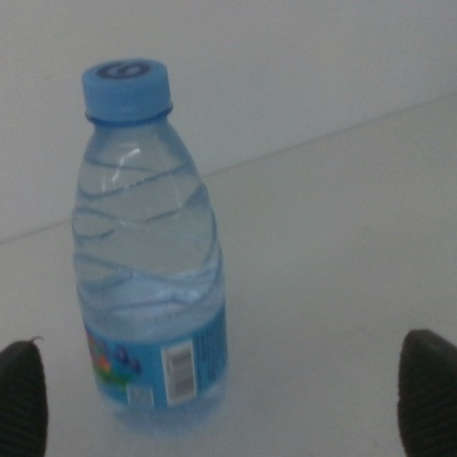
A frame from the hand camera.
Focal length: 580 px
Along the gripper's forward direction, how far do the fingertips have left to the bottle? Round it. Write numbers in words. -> ten centimetres
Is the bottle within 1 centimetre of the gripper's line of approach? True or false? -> false
